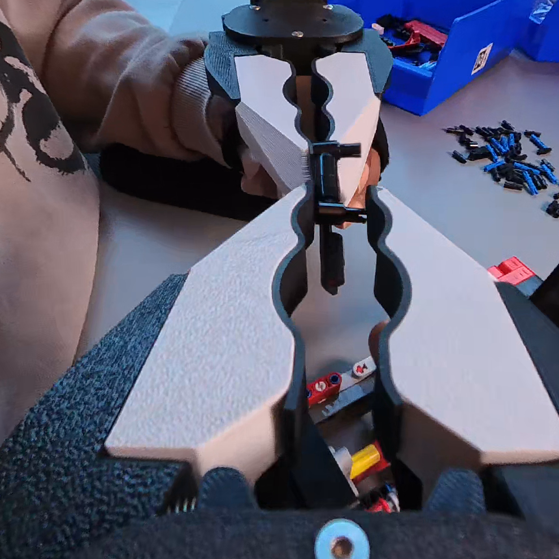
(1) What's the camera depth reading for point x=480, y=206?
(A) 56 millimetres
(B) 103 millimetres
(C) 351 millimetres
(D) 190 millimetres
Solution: C
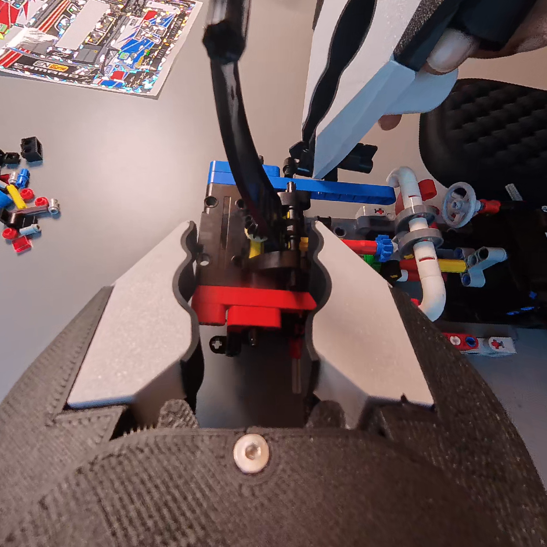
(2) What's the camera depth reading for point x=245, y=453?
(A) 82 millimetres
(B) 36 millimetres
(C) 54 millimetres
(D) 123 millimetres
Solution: C
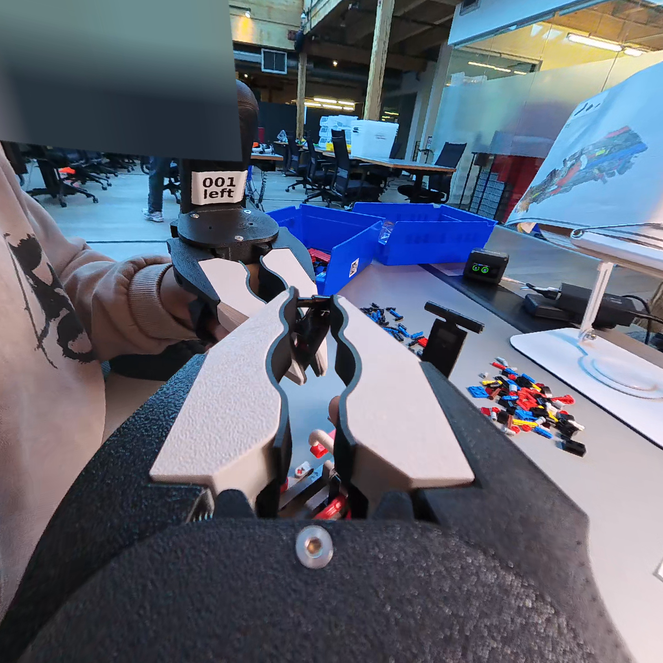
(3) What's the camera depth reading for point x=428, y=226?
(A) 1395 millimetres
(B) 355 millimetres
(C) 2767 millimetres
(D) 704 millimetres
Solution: D
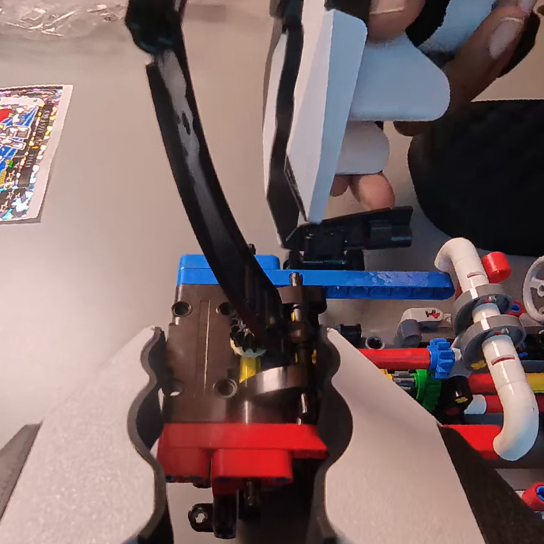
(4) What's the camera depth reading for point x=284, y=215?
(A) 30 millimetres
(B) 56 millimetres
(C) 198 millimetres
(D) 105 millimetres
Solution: C
